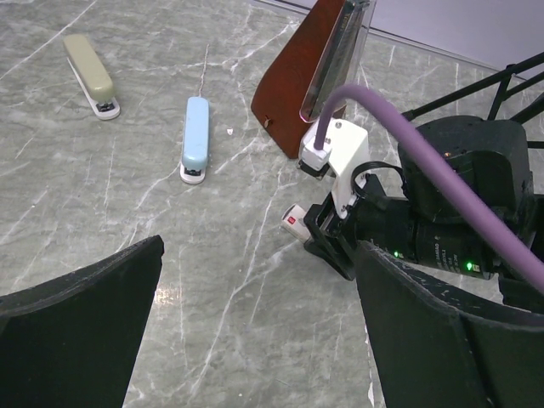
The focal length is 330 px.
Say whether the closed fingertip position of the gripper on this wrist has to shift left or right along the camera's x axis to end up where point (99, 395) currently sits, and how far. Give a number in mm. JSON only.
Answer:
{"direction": "left", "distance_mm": 45}

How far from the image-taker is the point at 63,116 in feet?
1.29

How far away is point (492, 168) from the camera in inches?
7.59

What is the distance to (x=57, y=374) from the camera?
78 mm

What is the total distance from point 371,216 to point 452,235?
0.232ft

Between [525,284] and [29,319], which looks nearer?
[29,319]

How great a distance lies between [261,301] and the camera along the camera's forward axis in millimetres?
375

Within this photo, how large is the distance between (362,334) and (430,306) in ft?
1.15

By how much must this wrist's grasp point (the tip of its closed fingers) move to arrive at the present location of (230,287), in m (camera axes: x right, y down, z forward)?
(-0.039, 0.073, 0.223)

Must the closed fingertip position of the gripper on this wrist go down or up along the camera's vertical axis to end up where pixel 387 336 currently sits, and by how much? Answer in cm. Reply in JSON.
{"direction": "down", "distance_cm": 2.4}

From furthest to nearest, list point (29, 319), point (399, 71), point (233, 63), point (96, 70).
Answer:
point (399, 71) → point (233, 63) → point (96, 70) → point (29, 319)

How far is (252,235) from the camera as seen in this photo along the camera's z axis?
0.40 meters

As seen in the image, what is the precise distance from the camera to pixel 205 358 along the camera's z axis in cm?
33.7

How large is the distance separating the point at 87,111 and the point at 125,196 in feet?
0.41

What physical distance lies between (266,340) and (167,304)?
11.2 centimetres

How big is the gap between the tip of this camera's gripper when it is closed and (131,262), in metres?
0.05

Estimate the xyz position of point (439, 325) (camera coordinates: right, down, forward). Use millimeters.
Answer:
(37, 26, 73)

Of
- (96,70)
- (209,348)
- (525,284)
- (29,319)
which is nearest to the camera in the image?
(29,319)

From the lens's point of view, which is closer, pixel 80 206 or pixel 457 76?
pixel 80 206

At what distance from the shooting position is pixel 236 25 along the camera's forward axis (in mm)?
538

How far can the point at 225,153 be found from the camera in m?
0.44

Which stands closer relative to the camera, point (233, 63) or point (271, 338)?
point (271, 338)

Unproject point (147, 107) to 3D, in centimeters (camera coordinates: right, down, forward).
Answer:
(-16.1, -12.9, 43.2)

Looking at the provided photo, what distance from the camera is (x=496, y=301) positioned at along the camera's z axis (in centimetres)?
46.8

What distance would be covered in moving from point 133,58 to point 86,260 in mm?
285

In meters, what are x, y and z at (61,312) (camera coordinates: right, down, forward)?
(-0.050, 0.026, 0.079)

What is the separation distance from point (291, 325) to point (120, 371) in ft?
0.94
